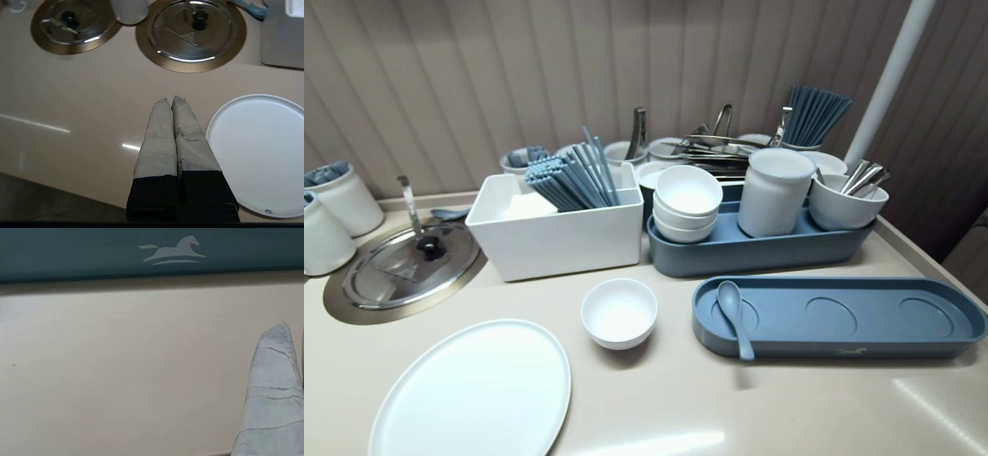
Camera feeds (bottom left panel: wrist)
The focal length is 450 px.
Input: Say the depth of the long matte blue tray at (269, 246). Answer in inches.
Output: 11.7 in
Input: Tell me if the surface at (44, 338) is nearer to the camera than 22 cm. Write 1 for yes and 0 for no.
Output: 0
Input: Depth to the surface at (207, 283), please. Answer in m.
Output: 0.322 m
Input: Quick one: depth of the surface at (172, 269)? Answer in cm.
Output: 32.8 cm
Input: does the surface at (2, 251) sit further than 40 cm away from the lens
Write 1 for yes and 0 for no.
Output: 0
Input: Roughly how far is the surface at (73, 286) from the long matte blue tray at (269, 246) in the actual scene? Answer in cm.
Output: 14.4 cm
